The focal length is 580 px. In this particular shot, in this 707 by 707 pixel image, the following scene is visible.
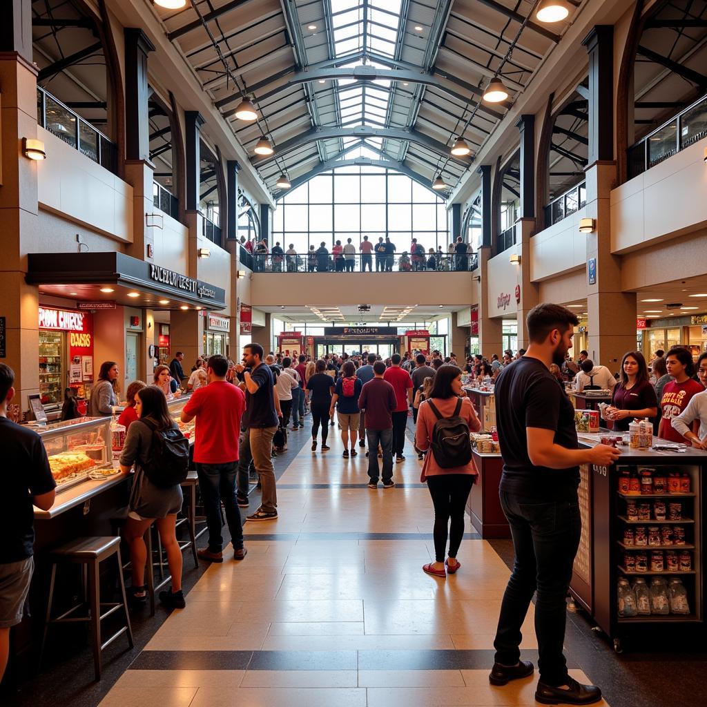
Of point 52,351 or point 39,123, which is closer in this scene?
point 39,123

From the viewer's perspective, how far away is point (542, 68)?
13297 mm

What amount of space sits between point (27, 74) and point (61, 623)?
7.14 m

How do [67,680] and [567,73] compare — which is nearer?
[67,680]

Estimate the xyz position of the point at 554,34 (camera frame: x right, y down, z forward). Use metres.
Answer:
(4.18, -6.66, 12.18)

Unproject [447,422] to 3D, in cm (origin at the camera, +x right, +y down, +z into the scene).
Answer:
(77, 56, 474)

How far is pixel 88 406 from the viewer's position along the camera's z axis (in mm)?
8094

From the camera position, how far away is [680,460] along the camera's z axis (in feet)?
12.1

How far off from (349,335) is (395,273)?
406 centimetres

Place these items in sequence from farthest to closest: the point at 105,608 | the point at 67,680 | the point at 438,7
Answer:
1. the point at 438,7
2. the point at 105,608
3. the point at 67,680

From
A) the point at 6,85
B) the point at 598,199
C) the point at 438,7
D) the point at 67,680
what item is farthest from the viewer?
the point at 438,7

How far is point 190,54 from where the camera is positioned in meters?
13.3

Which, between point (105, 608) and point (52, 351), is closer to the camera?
point (105, 608)

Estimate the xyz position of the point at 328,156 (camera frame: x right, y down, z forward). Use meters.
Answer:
(-1.22, -9.84, 29.16)

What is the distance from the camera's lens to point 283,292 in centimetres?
2227

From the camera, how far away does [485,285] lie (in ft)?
68.7

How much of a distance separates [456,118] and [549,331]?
18.6m

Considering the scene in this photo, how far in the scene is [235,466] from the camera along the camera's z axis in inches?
209

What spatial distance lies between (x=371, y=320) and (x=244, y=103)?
23229 mm

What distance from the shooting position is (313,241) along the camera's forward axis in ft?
101

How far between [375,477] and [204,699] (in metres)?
5.16

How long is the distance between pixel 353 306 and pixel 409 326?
14.5 m

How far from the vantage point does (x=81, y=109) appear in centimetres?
1503
